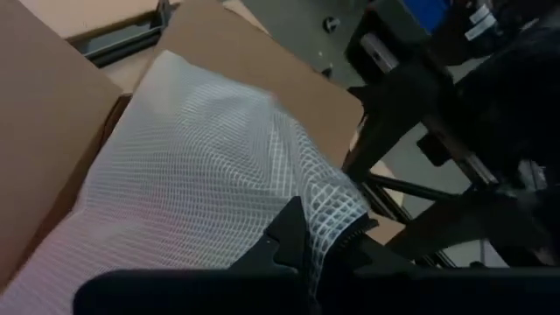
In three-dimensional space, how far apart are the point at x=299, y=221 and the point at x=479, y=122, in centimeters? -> 13.6
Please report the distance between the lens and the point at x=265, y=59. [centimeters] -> 36.6
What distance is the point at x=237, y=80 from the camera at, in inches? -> 14.2
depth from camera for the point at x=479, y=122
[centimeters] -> 15.7
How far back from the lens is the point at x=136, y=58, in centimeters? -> 52.4
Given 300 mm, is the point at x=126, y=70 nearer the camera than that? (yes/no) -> No.
